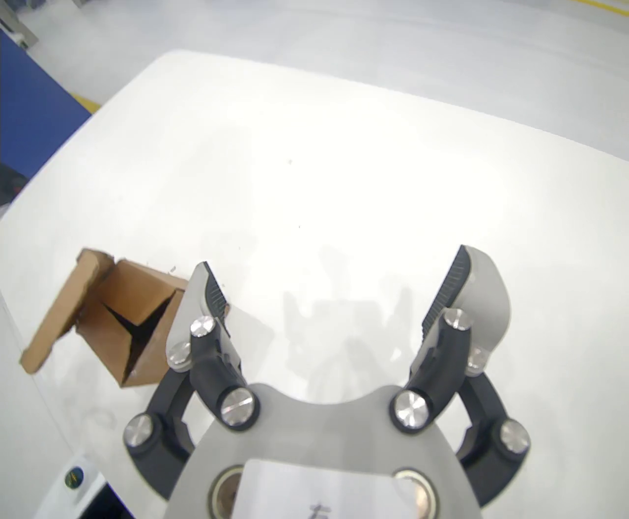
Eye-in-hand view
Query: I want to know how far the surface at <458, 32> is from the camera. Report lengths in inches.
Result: 57.1 in
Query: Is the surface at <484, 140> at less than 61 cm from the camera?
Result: yes
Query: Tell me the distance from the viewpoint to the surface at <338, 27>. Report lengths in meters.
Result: 1.692 m
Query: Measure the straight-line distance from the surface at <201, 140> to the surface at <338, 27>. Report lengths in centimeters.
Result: 198.7 cm
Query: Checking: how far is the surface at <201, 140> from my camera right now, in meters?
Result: 0.380 m
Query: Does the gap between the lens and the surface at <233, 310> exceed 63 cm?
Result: no
